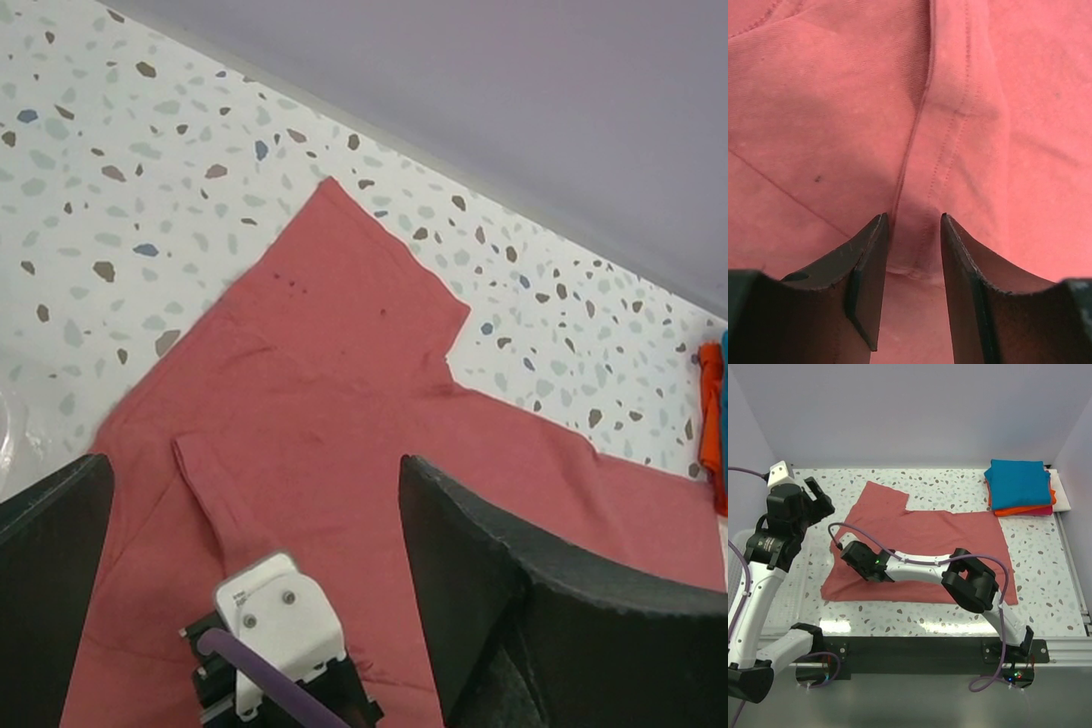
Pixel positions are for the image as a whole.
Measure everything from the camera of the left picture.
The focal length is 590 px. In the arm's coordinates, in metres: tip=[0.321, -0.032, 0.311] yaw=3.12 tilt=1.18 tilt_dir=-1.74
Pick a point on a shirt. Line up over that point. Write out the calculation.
Shirt: at (253, 463)
Spot straight below the gripper: (130, 526)
Gap right in the picture: about 0.091 m
Gap up in the picture: about 0.049 m
Picture right, in the arm's axes = (cos(yaw), sin(yaw)) = (cos(3.12), sin(3.12)) = (-1.000, 0.022)
Picture up, in the arm's axes = (-sin(yaw), cos(yaw)) = (-0.022, -1.000)
Move = gap right * picture right + gap up * picture up = 0.091 * (-1.000, 0.022) + 0.049 * (-0.022, -1.000) = (-0.092, -0.047) m
Target = tip + move = (0.321, -0.032) + (-0.092, -0.047) = (0.229, -0.079) m
Distance to move = sqrt((-0.092)^2 + (-0.047)^2) = 0.103 m
Already lined up (within 0.02 m)? 0.103 >= 0.02, so no
